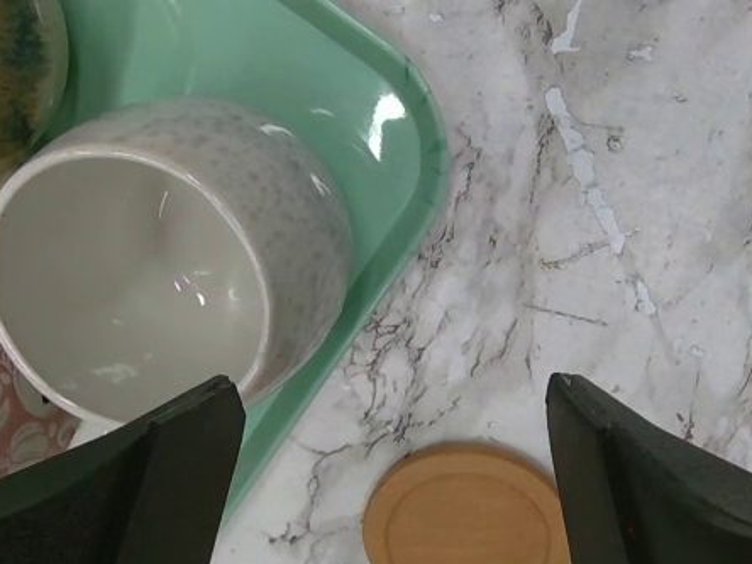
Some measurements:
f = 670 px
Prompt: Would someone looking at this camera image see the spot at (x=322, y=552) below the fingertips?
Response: yes

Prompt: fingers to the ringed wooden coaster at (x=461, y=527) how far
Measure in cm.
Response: 15.1 centimetres

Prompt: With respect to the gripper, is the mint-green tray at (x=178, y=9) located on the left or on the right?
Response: left

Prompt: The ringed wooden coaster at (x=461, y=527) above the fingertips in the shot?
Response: no

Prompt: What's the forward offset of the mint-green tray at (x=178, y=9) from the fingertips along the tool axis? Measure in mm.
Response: 143 millimetres

